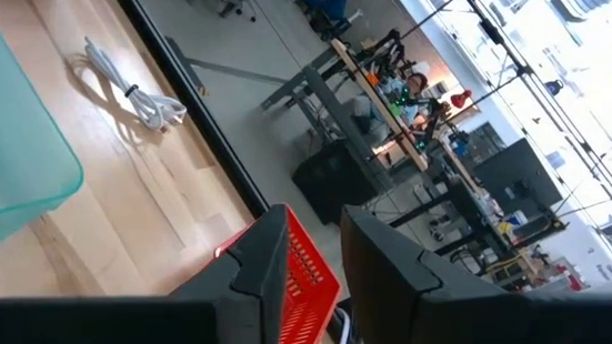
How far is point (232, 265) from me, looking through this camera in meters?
approximately 0.07 m

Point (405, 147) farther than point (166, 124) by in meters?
approximately 2.41 m

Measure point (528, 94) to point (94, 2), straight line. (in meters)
approximately 4.42 m

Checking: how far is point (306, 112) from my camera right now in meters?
approximately 3.21 m

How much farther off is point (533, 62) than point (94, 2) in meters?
approximately 3.40 m

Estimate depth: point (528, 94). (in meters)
approximately 3.93 m

